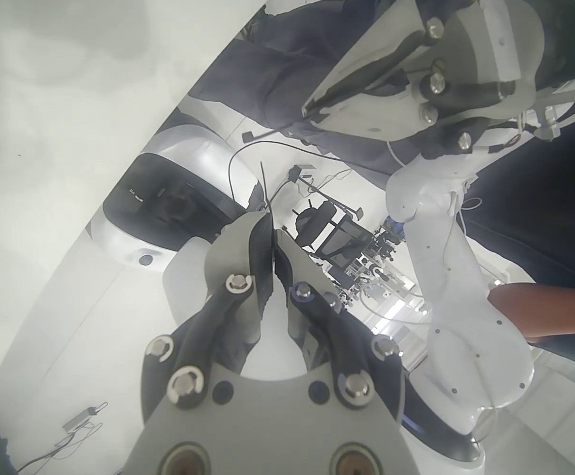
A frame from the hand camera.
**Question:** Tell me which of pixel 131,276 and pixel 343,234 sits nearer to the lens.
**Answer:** Should be pixel 131,276.

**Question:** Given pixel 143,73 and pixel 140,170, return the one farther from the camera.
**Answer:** The farther one is pixel 140,170.

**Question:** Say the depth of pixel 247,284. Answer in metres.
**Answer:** It's about 0.086 metres away.

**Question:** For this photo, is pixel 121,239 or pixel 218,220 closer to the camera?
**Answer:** Pixel 121,239.

